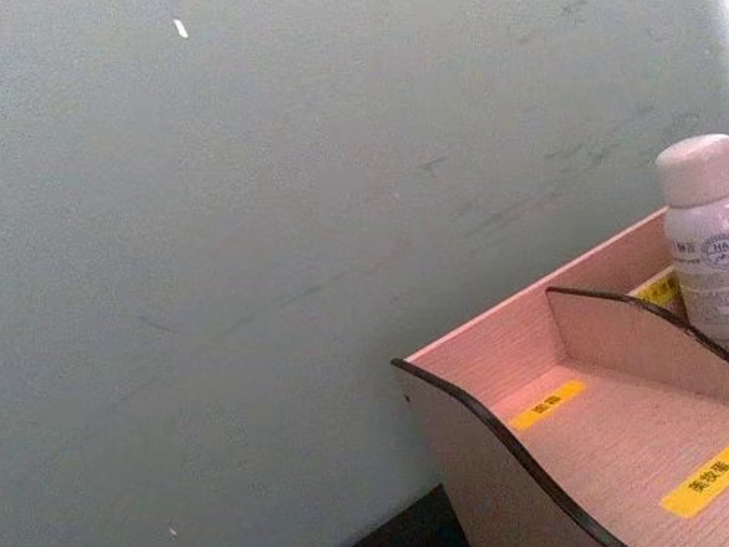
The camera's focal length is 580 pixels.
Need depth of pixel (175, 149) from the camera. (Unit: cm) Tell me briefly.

Close to 33.9 cm.

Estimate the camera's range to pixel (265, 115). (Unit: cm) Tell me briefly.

Around 35.1 cm.

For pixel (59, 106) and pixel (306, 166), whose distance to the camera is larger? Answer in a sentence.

The farther one is pixel (306, 166).

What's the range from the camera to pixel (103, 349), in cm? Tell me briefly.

Depth: 34.9 cm.

